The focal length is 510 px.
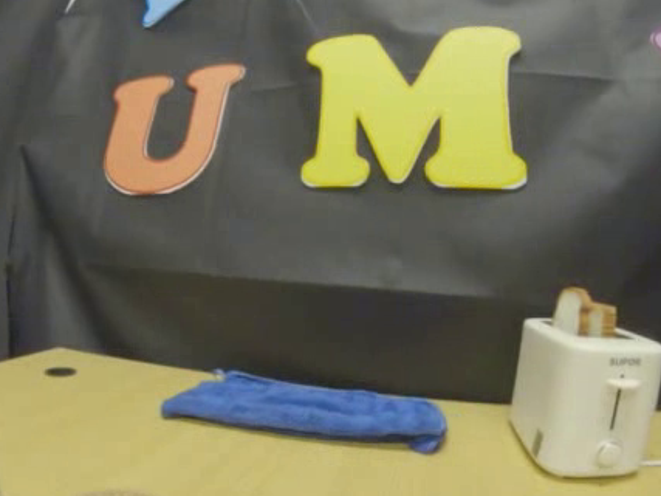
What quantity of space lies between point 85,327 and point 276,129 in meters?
0.65

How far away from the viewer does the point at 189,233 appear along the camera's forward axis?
0.96m

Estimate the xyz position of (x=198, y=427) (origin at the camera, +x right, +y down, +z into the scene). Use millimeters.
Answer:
(-163, 243, 573)

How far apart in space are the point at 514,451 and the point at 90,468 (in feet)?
1.56

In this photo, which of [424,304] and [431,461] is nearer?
[431,461]

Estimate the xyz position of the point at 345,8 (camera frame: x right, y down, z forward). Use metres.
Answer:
(0.031, -0.540, 0.903)

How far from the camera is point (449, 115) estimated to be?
0.78 meters

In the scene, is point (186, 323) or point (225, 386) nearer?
point (225, 386)

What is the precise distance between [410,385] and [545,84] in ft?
1.93

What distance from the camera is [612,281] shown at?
2.174 feet

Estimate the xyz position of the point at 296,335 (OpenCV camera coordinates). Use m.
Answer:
(-0.057, 0.166, 0.851)

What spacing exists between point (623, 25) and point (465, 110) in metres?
0.34

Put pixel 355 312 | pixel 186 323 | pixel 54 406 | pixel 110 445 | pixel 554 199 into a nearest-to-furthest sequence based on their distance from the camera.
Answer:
pixel 110 445, pixel 54 406, pixel 554 199, pixel 355 312, pixel 186 323

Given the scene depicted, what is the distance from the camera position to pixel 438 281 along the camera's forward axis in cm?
76.1

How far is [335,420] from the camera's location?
56.9cm

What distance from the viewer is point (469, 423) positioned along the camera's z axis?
2.087 feet

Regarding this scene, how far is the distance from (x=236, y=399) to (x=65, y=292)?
2.298ft

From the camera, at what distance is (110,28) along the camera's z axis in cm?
123.1

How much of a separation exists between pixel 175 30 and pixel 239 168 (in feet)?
1.71

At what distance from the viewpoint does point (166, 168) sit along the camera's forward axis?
40.14 inches

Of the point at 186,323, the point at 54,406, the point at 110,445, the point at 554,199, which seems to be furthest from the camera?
the point at 186,323

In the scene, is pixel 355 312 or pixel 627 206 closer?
pixel 627 206

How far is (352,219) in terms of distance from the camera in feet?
2.72
